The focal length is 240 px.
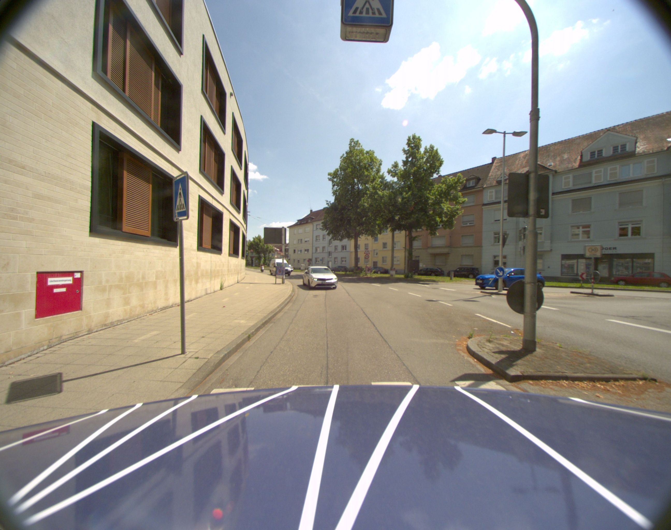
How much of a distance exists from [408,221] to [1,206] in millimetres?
26453

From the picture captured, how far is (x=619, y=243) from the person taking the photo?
25.5m

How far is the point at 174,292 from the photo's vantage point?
731cm

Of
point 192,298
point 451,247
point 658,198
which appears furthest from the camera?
point 451,247

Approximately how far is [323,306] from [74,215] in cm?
703

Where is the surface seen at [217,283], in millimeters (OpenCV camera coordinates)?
(-5728, 770, 11291)

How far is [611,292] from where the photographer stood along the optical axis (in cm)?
1447

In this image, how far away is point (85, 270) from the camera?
4.36 metres

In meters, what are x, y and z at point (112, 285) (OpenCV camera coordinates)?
(-4.74, 0.37, 4.97)

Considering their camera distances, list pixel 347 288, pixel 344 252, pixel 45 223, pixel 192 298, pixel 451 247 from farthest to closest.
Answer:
pixel 344 252, pixel 451 247, pixel 347 288, pixel 192 298, pixel 45 223

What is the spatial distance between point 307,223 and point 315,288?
183 ft

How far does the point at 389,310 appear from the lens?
8051 millimetres

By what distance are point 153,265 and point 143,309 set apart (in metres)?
1.16

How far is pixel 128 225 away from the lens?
222 inches

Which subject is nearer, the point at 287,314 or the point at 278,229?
the point at 287,314

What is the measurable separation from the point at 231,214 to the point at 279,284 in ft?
20.6

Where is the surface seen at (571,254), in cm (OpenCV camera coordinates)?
(2821, -164, 2829)

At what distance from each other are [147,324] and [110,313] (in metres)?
0.97

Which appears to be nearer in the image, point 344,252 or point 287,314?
point 287,314

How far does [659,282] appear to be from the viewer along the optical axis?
21041 millimetres

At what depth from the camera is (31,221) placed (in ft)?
11.5

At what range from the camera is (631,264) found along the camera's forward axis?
983 inches
